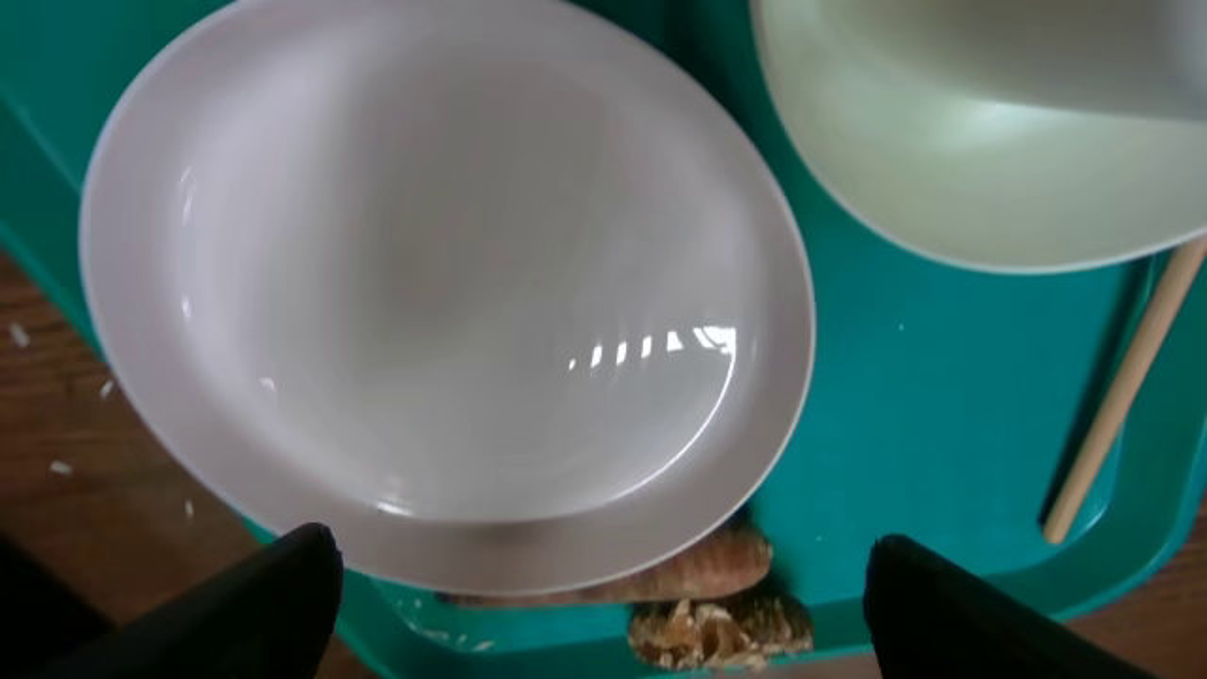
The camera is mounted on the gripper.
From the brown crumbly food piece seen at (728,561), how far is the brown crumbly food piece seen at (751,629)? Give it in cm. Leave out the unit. 4.2
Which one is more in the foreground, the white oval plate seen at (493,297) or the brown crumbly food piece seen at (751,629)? white oval plate
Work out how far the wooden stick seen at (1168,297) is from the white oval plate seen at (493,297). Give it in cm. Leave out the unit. 18.0
